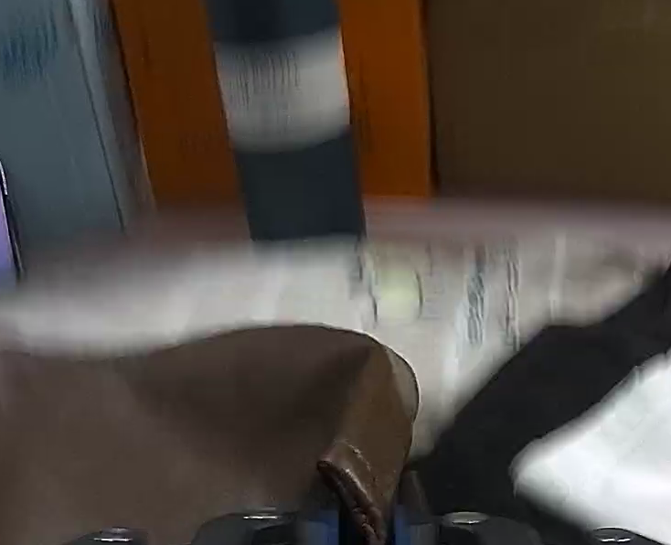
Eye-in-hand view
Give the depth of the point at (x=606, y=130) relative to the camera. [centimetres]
around 36.8 centimetres

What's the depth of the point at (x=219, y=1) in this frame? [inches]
around 12.0 inches

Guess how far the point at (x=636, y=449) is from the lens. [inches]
around 7.0 inches

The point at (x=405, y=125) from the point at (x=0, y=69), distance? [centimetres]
around 24.7 centimetres

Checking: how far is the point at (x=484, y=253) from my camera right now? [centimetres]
around 34.0 centimetres

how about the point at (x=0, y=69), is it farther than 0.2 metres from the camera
yep

